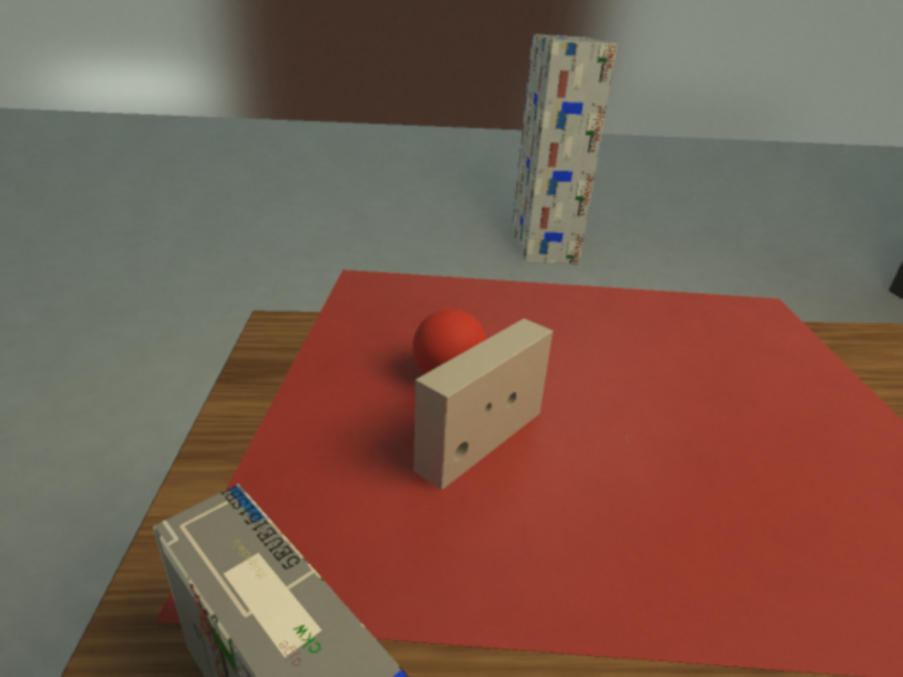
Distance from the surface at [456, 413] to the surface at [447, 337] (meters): 0.095
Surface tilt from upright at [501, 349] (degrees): 90
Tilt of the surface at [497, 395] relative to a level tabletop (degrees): 89
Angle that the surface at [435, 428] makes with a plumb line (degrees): 0
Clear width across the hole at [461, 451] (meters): 0.013
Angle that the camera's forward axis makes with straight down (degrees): 60
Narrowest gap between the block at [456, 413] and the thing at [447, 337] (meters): 0.026
